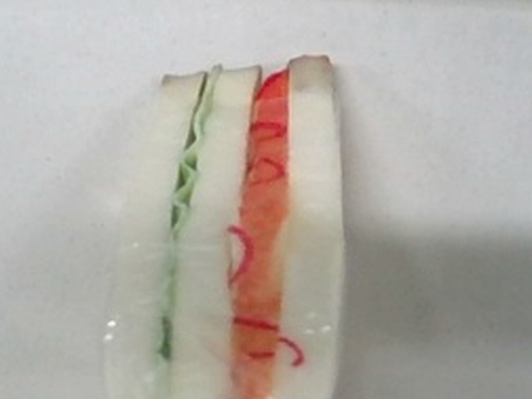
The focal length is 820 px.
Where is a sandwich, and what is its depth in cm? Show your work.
Location: (229, 340)
Endpoints: (107, 367), (337, 376)
Size in pixels = √((337 - 107)² + (376 - 367)²) = 230 px
Actual size ≈ 4.5 cm
Distance from the camera = focal length × actual size / size in pixels = 820 × 4.5 / 230 = 16.0 cm
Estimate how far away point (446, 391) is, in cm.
23.4
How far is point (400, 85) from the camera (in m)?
0.218
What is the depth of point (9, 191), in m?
0.233
